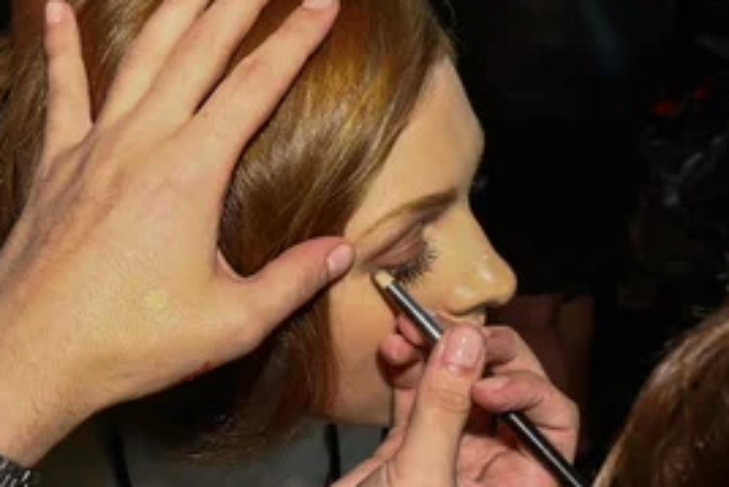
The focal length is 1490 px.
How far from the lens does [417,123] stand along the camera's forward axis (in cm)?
108

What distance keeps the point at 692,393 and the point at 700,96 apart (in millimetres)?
2396

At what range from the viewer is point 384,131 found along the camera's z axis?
1043 mm

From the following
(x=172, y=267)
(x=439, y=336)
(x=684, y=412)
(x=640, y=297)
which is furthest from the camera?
(x=640, y=297)

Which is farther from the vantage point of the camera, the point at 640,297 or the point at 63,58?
the point at 640,297

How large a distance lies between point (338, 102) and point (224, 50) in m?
0.20

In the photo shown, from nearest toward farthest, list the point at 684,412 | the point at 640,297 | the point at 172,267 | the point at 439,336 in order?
1. the point at 684,412
2. the point at 172,267
3. the point at 439,336
4. the point at 640,297

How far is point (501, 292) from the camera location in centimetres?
112

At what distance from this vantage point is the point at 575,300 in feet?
7.40

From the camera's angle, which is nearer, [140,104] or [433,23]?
[140,104]

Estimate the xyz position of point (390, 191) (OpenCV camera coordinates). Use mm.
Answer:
(18, -37, 1060)

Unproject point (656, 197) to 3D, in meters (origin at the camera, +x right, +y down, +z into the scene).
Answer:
(0.53, -0.09, 2.78)

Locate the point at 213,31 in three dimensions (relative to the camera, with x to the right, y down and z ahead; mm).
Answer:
(-86, -121, 840)

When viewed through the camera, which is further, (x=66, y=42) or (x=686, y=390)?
(x=66, y=42)

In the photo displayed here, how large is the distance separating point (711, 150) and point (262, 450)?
5.90 ft

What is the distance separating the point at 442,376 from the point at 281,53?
206mm

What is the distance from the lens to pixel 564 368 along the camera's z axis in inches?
90.7

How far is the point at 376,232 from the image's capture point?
106 centimetres

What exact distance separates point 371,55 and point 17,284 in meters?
0.35

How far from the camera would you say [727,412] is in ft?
2.10

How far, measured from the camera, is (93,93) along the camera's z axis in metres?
1.01

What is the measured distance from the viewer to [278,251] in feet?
3.33

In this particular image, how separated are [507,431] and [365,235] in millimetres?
166
